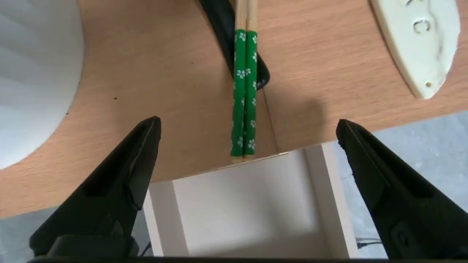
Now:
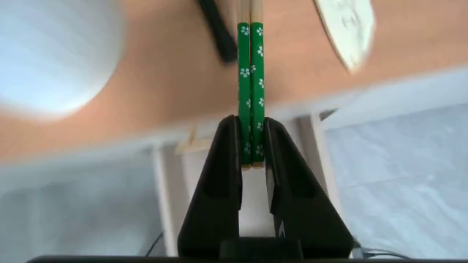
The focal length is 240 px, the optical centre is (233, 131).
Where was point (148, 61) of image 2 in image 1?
[115, 88]
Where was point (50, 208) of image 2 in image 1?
[15, 224]
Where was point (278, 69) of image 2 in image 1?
[317, 98]
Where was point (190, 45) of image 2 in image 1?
[180, 63]
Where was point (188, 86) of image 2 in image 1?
[181, 128]
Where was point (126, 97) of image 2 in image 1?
[84, 147]
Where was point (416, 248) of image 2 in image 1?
hidden
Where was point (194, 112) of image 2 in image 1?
[194, 167]
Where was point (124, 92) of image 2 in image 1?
[81, 139]
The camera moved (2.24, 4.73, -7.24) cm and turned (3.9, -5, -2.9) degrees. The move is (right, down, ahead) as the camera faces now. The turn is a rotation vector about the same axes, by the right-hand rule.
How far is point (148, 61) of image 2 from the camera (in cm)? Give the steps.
Same point in image 1: (115, 88)
Lens distortion: small
Without the rotation = (115, 88) rotated by (-3.9, 5, 2.9) degrees = (143, 101)
Parallax in y = 101 - 61 = 40 px
Pixels from centre = 101 - 131 = -30 px
Depth = (focal length * move down - pixels from centre * move ahead) / parallax = (240 * 4.73 - (-30) * (-7.24)) / 40 = (1135.2 - 217.2) / 40 = 918 / 40 = 22.9 cm
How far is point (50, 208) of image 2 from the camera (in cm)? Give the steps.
Same point in image 1: (15, 224)
Lens distortion: small
Without the rotation = (15, 224) rotated by (-3.9, 5, 2.9) degrees = (41, 225)
Parallax in y = 225 - 208 = 17 px
Pixels from centre = 225 - 131 = 94 px
Depth = (focal length * move down - pixels from centre * move ahead) / parallax = (240 * 4.73 - 94 * (-7.24)) / 17 = (1135.2 - (-680.56)) / 17 = 1815.76 / 17 = 106.8 cm
